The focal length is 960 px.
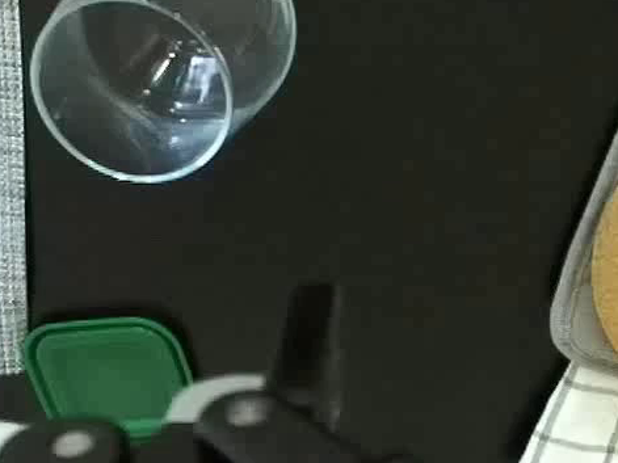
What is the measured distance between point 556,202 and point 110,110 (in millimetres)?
211

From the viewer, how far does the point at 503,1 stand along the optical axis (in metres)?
0.411

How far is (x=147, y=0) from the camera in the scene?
380 mm

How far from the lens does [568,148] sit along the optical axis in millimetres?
442

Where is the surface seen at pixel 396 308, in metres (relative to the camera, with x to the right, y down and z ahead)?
(0.047, 0.041, 0.508)

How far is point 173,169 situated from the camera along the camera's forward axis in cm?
39.8

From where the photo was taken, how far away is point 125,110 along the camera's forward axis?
41.6 centimetres

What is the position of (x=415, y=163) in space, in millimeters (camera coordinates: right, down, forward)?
(52, -33, 460)

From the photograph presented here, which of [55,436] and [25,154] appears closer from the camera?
[55,436]

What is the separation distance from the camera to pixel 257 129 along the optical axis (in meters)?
0.464

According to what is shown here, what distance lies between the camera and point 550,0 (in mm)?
407

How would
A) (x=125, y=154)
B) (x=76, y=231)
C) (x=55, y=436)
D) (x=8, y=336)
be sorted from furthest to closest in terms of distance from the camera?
(x=8, y=336), (x=76, y=231), (x=125, y=154), (x=55, y=436)

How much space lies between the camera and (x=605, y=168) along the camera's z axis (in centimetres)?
43.7

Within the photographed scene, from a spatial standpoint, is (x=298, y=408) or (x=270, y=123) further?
(x=270, y=123)

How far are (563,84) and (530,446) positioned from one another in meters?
0.209

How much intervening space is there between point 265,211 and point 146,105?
0.307ft

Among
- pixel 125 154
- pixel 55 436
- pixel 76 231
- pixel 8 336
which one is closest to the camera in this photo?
pixel 55 436

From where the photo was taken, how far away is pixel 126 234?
511 millimetres

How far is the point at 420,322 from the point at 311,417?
15.81 inches

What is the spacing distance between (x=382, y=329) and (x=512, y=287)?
75 millimetres

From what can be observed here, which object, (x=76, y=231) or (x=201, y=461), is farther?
(x=76, y=231)

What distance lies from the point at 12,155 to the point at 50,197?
1.10 inches

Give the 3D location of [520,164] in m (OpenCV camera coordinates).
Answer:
(0.101, -0.032, 0.451)
